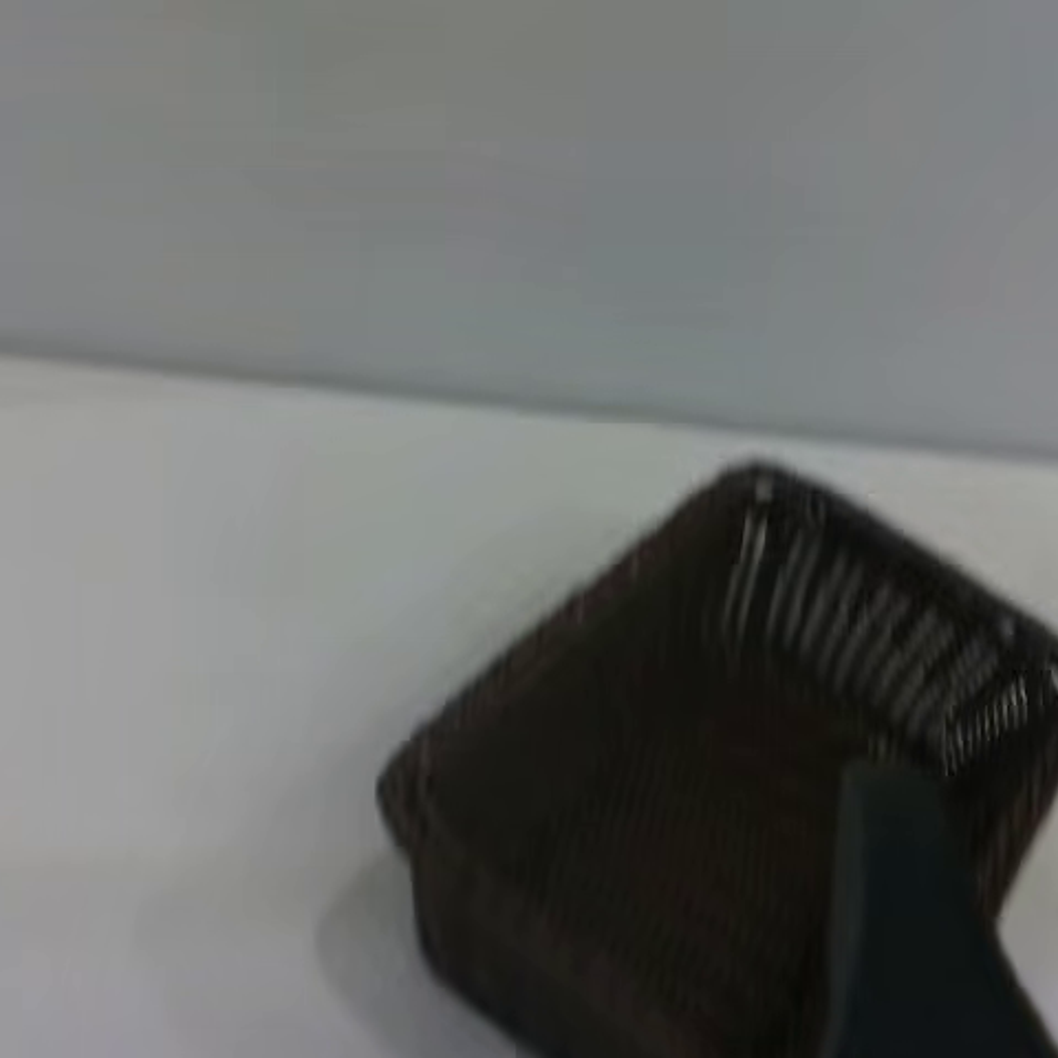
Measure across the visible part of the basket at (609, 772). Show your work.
True size ≈ 27.8 cm
Opposite edges: (483, 1008), (985, 588)
Size in the image = √((985 − 483)² + (1008 − 588)²) = 655 px
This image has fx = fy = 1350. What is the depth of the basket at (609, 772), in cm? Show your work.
Distance from the camera = focal length × true size / size in the image = 1350 × 27.8 / 655 = 57.3 cm
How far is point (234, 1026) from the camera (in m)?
0.487
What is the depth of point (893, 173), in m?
0.716
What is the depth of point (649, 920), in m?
0.551
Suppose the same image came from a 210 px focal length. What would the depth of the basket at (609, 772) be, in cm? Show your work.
Distance from the camera = focal length × true size / size in the image = 210 × 27.8 / 655 = 8.9 cm
